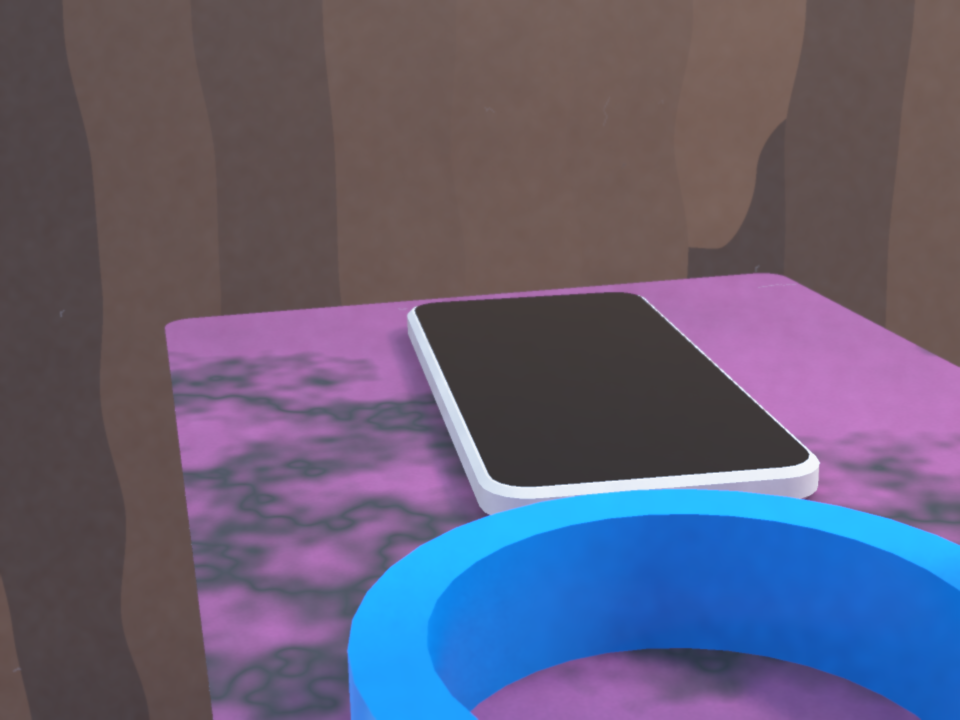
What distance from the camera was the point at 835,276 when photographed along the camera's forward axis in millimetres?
593

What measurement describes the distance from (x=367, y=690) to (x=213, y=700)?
0.175 ft

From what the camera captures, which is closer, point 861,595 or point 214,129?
point 861,595

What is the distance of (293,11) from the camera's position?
20.48 inches

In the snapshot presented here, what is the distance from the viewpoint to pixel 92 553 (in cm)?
56.6

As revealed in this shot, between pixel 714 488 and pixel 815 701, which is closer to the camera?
pixel 815 701

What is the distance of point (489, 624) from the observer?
21.6 centimetres

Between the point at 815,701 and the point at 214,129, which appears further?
the point at 214,129

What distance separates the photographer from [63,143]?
0.518 meters

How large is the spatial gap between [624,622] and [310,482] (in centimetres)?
9.7

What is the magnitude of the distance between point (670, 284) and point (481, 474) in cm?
19.2

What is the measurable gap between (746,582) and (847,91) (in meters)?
0.387

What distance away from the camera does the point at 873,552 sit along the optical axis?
21.3 centimetres

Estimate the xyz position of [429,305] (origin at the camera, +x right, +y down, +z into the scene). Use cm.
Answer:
(-1.5, -1.6, 41.1)

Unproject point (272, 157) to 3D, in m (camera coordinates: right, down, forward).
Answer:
(-0.079, -0.077, 0.534)

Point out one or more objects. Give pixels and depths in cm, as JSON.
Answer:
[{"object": "phone", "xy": [594, 403], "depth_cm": 32.6}]

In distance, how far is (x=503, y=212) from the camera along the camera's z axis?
0.558 m

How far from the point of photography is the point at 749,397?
12.92 inches
